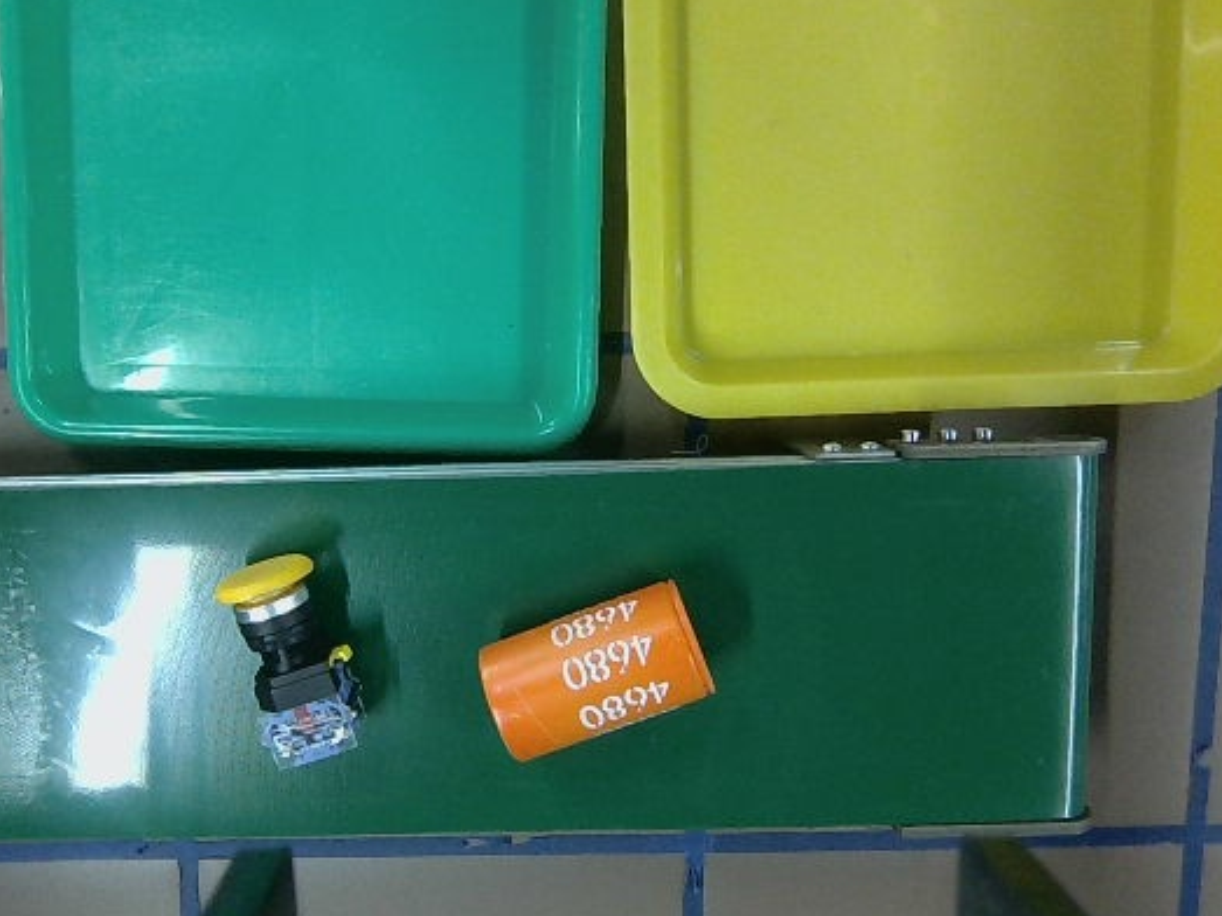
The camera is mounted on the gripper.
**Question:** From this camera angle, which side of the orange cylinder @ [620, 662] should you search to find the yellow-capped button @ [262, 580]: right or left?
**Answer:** left

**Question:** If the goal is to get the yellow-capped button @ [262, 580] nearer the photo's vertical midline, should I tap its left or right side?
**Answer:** left

